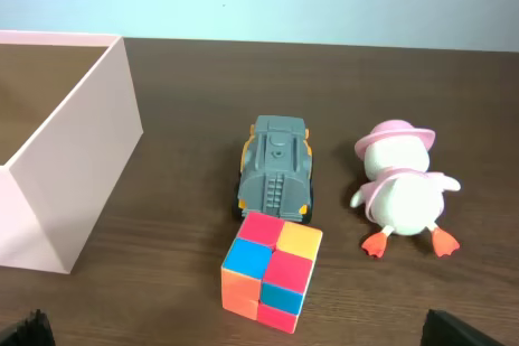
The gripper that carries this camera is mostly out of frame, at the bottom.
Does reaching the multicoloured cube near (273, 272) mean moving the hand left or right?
Right
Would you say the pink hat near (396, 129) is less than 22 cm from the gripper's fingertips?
No
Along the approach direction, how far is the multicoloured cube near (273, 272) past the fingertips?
10.1 cm
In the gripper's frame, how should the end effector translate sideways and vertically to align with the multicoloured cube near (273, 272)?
2.5 cm to the right; 5.3 cm down
